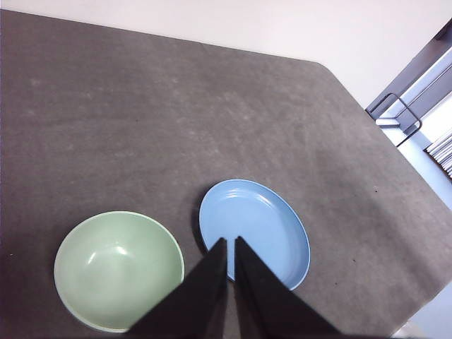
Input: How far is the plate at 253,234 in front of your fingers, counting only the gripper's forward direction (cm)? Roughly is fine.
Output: I'd say 35 centimeters.
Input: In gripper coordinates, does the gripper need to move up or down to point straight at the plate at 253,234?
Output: It's down.
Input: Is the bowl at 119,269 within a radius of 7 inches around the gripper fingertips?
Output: Nope.
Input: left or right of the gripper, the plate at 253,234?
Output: From what I can see, right.
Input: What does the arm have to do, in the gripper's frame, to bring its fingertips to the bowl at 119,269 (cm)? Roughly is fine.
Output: You'd move 14 centimeters left, 18 centimeters down and 22 centimeters forward.
